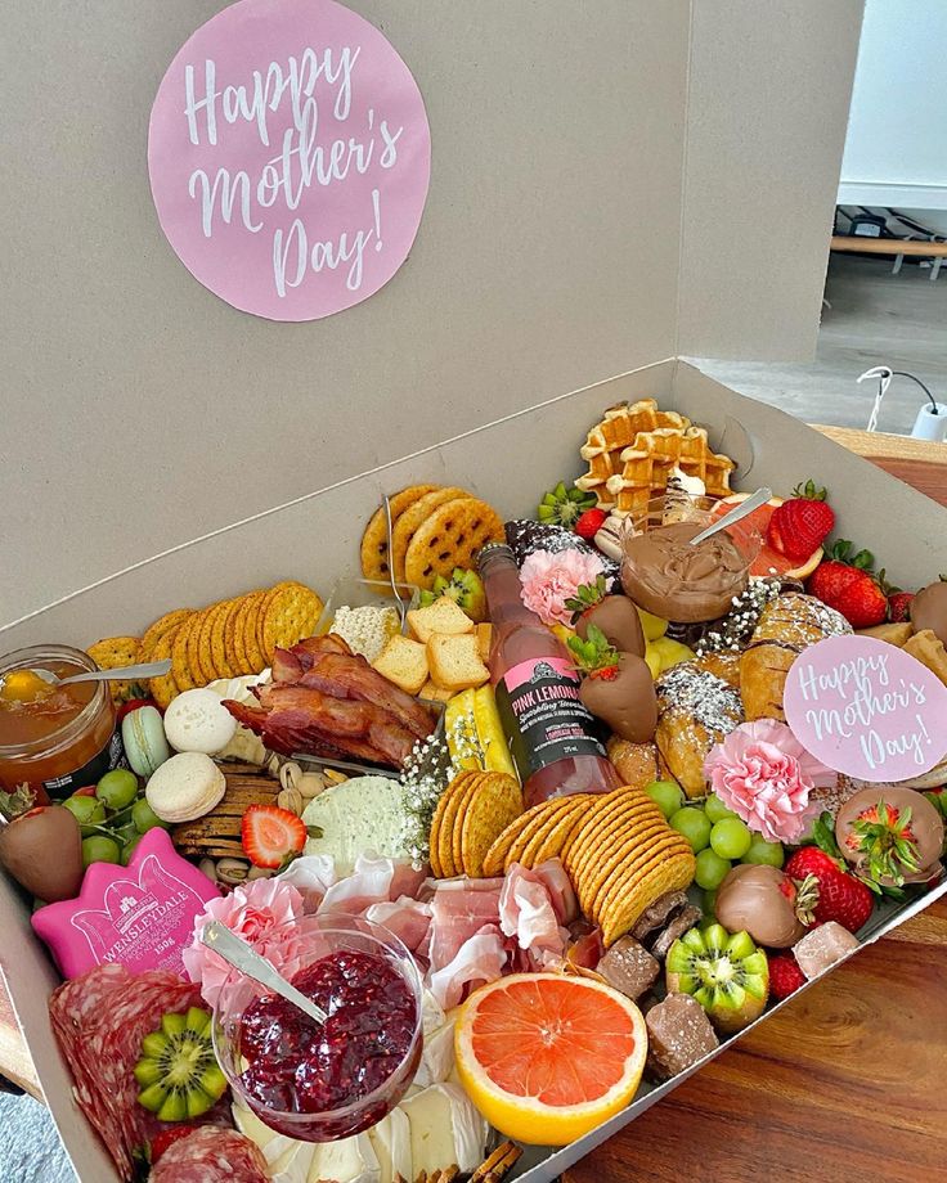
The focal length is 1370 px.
Which has the larger depth value, the surface at (x=534, y=448) or the glass bowl of raspberry jam?
Answer: The surface at (x=534, y=448).
Checking: how far is the spoon in jam bowl at (x=112, y=674) from my camera right now (centimetres)? Round it.
Answer: Approx. 81 centimeters.
Estimate depth: the kiwi slice at (x=179, y=1067). Answer in centimetres. Round it.
Answer: Approx. 67 centimeters.
Which is nearer to the camera, would you say: the waffle at (x=660, y=466) or the grapefruit half at (x=550, y=1056)?
Answer: The grapefruit half.
Give the 3D distance separating the croissant at (x=782, y=650) and the spoon in jam bowl at (x=112, y=674). Answer in centimetres. Round it.
Answer: Approx. 40 centimeters.
